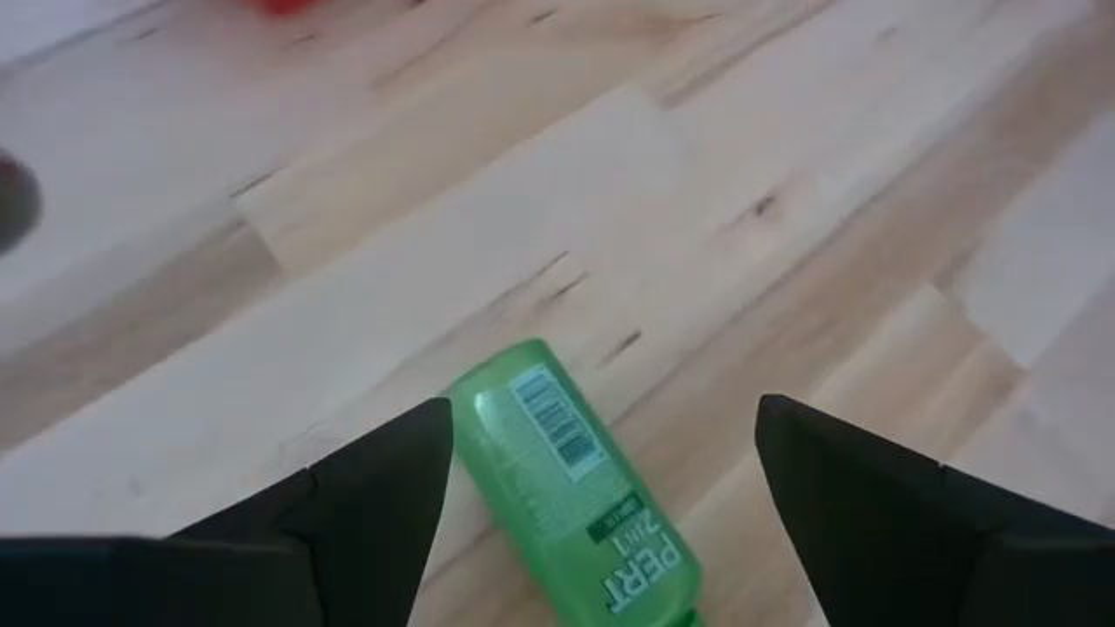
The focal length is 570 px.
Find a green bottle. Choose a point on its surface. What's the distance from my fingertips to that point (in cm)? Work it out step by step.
Where the fingertips would meet: pixel (613, 418), depth ≈ 11.0 cm
Green bottle: pixel (610, 558), depth ≈ 13.8 cm
Ahead = object depth − fingertip depth = 13.8 − 11.0 = 2.8 cm
Right of the fingertips ≈ 0.2 cm
Down from the fingertips ≈ 4.0 cm
Distance = √(ahead² + right² + down²) = √(2.8² + 0.2² + 4.0²) = 4.9 cm
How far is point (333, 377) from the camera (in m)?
0.171
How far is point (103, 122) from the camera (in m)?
0.193
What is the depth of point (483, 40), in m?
0.223
